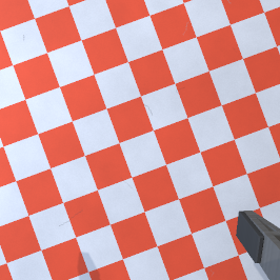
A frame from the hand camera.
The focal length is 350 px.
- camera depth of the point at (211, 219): 26.6 cm.
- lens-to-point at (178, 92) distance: 25.8 cm.
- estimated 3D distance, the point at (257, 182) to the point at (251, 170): 0.9 cm.
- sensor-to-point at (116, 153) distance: 25.2 cm.
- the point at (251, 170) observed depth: 26.9 cm.
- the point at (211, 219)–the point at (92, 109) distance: 11.6 cm.
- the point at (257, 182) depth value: 27.1 cm.
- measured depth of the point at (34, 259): 24.6 cm.
